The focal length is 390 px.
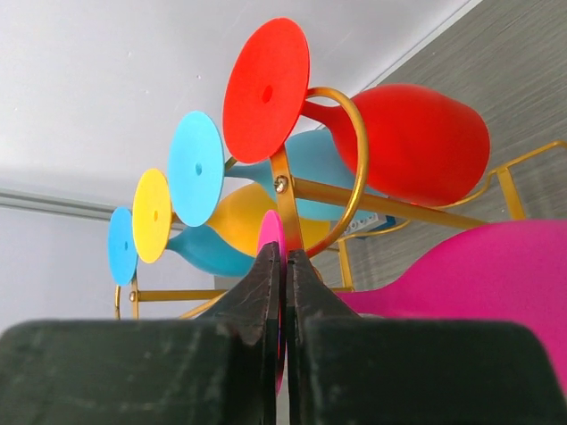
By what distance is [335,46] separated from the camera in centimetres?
57.1

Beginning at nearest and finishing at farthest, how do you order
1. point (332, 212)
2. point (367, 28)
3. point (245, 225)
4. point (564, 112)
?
1. point (332, 212)
2. point (245, 225)
3. point (564, 112)
4. point (367, 28)

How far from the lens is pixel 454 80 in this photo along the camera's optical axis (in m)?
0.499

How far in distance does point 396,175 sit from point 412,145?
2.1 cm

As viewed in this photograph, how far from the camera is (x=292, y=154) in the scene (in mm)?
294

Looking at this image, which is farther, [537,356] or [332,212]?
[332,212]

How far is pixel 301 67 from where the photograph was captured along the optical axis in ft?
0.593

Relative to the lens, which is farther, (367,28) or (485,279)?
(367,28)

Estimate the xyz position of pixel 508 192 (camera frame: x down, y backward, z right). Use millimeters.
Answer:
(-20, -375, 223)

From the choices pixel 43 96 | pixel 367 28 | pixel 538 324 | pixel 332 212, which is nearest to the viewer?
pixel 538 324

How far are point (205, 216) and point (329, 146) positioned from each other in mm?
114

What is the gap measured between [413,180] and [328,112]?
73 mm

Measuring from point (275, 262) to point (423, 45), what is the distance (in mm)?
540

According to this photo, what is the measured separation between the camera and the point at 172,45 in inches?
21.12

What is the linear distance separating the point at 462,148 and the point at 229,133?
0.501 feet

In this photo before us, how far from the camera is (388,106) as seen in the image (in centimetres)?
23.9

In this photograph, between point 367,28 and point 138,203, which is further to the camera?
point 367,28

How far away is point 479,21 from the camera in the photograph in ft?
1.587

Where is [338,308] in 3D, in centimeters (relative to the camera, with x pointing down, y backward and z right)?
(2.2, -8.7, 1.2)

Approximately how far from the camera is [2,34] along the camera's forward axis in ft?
1.617

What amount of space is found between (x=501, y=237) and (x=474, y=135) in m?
0.123

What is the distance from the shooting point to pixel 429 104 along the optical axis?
24.7 cm

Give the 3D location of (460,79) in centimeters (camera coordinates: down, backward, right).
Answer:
(-17.3, -49.3, 22.9)
